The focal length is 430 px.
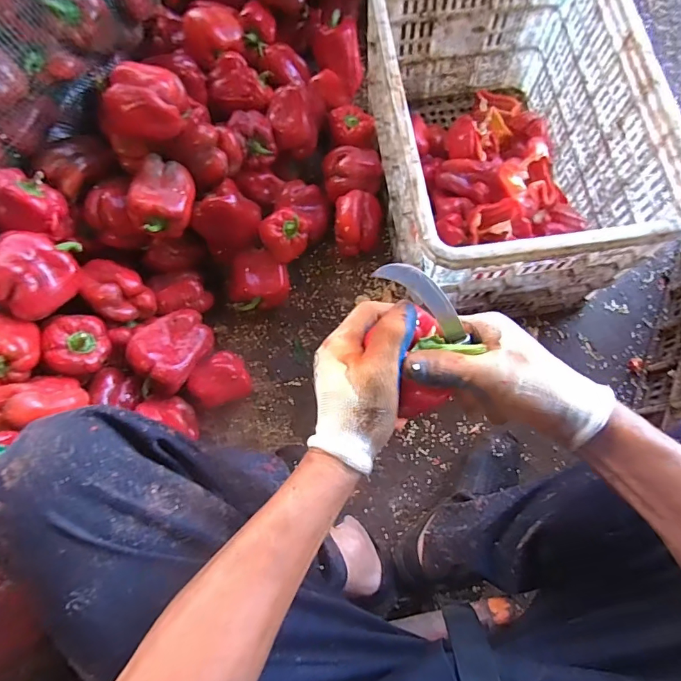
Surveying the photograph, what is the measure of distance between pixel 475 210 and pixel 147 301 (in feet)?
1.725

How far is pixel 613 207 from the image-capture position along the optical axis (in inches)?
24.99

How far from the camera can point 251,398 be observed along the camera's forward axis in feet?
2.406

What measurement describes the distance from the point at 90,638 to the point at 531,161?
2.349ft

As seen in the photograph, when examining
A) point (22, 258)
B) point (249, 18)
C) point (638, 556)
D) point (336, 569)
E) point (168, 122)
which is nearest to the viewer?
point (638, 556)

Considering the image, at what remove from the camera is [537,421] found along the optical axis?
31.6 cm

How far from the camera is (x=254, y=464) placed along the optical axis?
0.551m

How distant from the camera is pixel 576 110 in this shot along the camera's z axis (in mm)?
682

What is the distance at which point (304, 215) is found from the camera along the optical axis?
0.764 m

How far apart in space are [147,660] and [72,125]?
2.701 ft

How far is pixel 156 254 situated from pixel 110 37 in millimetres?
323

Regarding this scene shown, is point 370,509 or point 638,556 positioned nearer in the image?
point 638,556

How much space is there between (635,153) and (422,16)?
0.406m

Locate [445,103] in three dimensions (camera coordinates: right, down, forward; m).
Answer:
(0.210, -0.464, 0.845)

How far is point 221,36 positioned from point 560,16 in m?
0.569

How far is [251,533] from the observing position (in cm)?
30.2

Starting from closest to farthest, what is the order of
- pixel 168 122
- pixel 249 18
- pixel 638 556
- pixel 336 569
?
pixel 638 556
pixel 336 569
pixel 168 122
pixel 249 18

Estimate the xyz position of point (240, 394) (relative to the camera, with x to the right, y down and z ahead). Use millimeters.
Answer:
(-152, 85, 682)

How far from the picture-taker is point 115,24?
67.6 cm

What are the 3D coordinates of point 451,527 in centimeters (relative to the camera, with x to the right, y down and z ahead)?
(14.6, 24.4, 55.4)

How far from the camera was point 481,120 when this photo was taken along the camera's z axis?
0.801m

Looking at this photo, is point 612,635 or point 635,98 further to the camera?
point 635,98
